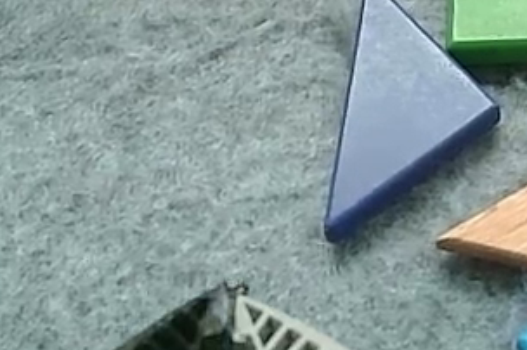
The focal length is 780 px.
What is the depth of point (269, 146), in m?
0.186
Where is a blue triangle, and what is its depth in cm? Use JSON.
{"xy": [416, 108], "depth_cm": 17.0}
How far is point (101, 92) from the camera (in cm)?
20.6
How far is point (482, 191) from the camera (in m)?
0.169
